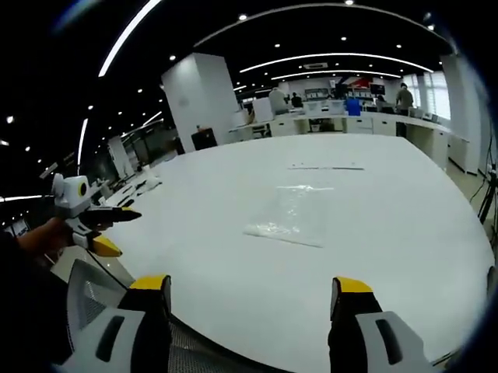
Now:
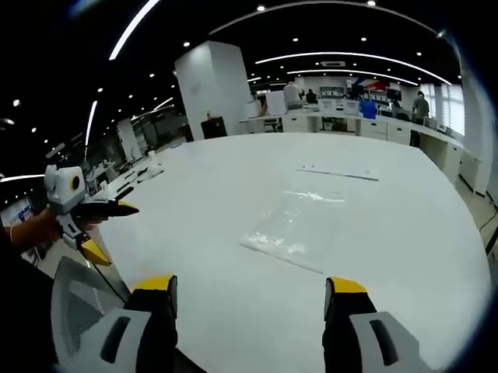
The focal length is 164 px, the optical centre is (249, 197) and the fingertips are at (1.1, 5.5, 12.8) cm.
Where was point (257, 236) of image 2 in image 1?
[257, 224]
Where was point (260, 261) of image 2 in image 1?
[262, 244]
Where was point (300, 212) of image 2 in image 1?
[294, 202]
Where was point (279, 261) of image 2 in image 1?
[280, 242]
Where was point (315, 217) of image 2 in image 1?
[308, 205]
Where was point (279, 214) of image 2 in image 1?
[275, 206]
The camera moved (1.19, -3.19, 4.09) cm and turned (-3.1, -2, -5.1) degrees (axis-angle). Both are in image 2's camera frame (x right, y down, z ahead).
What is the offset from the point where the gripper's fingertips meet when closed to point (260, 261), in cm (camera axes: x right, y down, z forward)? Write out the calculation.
Same point in image 1: (262, 244)
Lens distortion: too large to triangulate
Depth ≈ 27.3 cm
Right of the camera ≈ 1.8 cm
Down from the camera ≈ 11.2 cm
Offset = (right, down, depth) - fingertips = (1.8, 11.2, 27.3) - (1.1, 5.5, 12.8) = (0.7, 5.7, 14.5) cm
Between the fingers? no
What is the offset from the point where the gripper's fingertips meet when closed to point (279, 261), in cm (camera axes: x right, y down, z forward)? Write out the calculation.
Same point in image 1: (280, 242)
Lens distortion: small
Without the rotation = (280, 242) rotated by (3.1, 2, 5.1) degrees = (282, 236)
Disparity in y = 236 - 261 = -25 px
Pixels from centre = 236 - 197 = 39 px
Depth = (focal length · move down - pixels from centre · move ahead) / disparity = (164 · (-3.19) - 39 · 4.09) / (-25) = (-523.16 - 159.51) / (-25) = -682.67 / (-25) = 27.3 cm
Right of the camera ≈ 5.3 cm
Down from the camera ≈ 11.3 cm
Offset = (right, down, depth) - fingertips = (5.3, 11.3, 27.3) - (1.1, 5.5, 12.8) = (4.2, 5.8, 14.5) cm
Between the fingers? no
